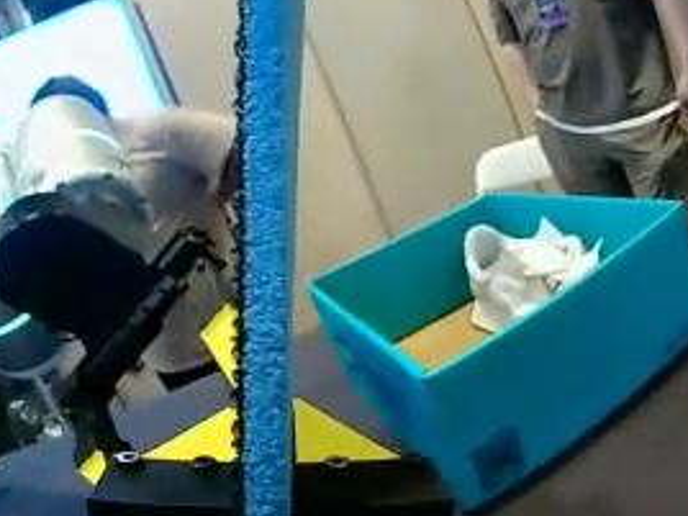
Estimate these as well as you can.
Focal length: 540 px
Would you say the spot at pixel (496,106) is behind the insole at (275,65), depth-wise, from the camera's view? Yep.
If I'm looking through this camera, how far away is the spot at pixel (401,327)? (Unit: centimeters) Looks like 76.0 cm.
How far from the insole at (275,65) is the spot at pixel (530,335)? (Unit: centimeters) About 36.3 cm, straight-line.
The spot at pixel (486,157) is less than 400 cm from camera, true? Yep.
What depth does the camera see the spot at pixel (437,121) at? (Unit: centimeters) Looks like 233.3 cm.
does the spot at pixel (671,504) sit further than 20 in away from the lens Nope.
